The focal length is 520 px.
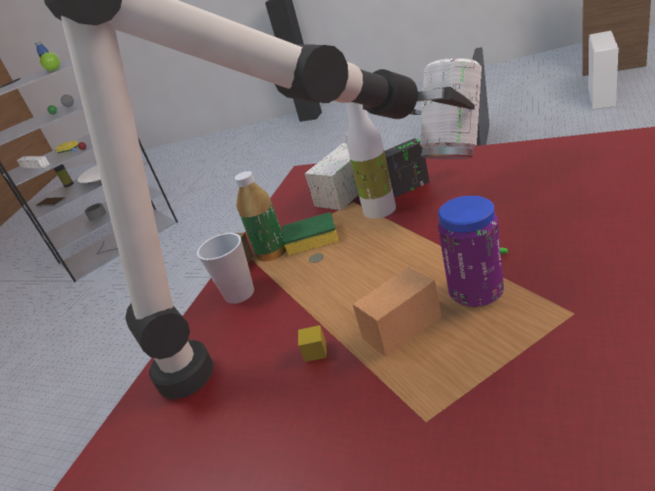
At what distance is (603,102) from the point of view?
2.570 metres

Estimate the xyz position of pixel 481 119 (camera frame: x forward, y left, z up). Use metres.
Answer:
(2.388, -0.693, 0.572)

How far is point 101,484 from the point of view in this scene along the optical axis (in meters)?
0.590

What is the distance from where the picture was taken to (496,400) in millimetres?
561

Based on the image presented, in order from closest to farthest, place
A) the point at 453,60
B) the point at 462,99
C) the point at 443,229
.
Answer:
the point at 443,229, the point at 462,99, the point at 453,60

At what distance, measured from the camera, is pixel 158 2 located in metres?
0.505

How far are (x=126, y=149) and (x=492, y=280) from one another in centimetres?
46.2

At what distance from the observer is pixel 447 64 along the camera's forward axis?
2.633ft

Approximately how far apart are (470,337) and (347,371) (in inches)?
6.15

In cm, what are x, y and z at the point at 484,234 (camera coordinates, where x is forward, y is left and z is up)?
(62.1, -18.5, 1.3)

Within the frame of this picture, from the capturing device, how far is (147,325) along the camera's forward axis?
611mm

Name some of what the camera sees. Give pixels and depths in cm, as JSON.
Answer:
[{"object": "jar", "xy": [471, 250], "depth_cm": 63.1}, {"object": "box", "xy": [398, 311], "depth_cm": 63.3}, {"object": "bottle", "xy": [258, 218], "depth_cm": 85.9}]

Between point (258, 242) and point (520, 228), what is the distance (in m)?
0.420

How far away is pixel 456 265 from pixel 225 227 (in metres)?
2.021

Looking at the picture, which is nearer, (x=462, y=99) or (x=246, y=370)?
(x=246, y=370)

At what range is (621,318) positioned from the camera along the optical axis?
61.5cm

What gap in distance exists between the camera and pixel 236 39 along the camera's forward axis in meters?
0.541
